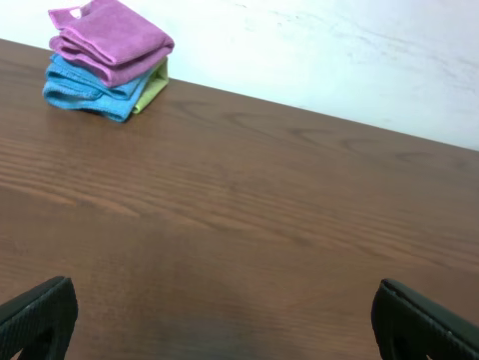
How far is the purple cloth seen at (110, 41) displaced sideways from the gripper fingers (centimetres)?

Left: 14.2cm

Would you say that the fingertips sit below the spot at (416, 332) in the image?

No

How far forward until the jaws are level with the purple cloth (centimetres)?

37.2cm

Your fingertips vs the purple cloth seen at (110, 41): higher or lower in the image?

Lower

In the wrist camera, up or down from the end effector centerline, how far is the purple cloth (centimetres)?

Up: 5.0cm

